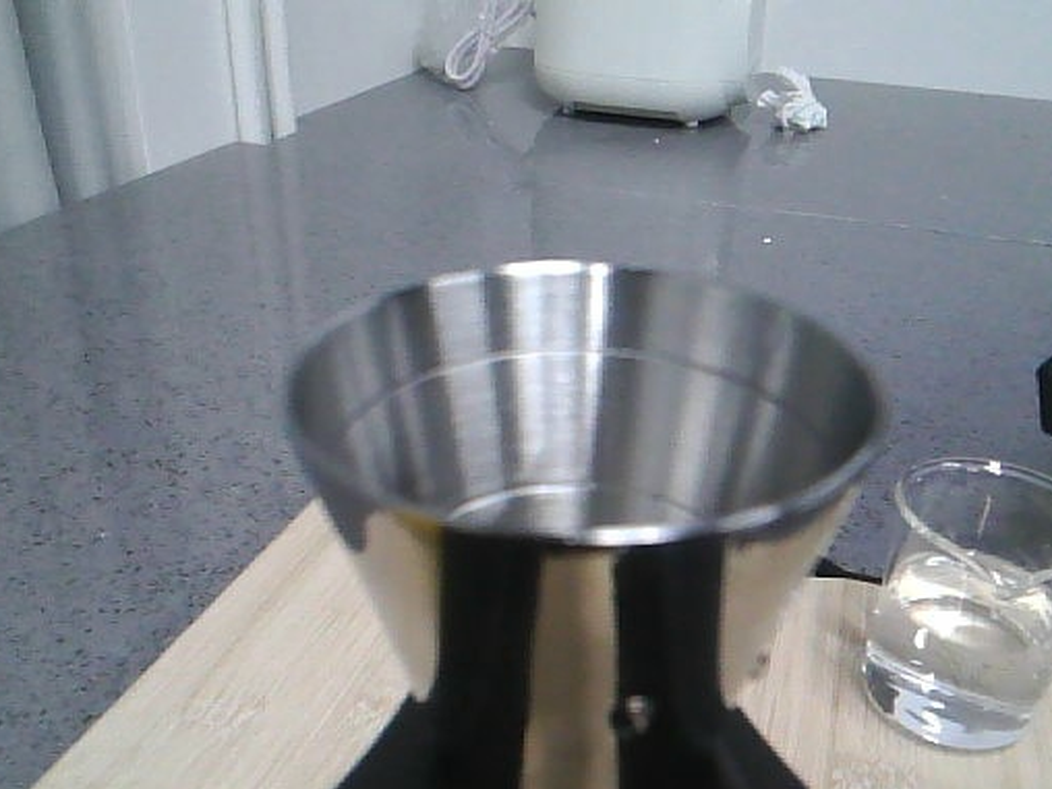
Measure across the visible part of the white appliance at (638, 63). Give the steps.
Real size ≈ 21.5 cm
Edge pixels: (533, 63), (756, 63)
Size in the image = 756 - 533 = 223 px
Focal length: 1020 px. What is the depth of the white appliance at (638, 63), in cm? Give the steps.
Depth = focal length × real size / size in the image = 1020 × 21.5 / 223 = 98.3 cm
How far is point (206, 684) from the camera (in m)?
0.269
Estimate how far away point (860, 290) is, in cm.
61.3
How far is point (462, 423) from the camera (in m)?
0.103
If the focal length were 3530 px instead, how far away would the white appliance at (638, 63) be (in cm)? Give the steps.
Depth = focal length × real size / size in the image = 3530 × 21.5 / 223 = 340.3 cm
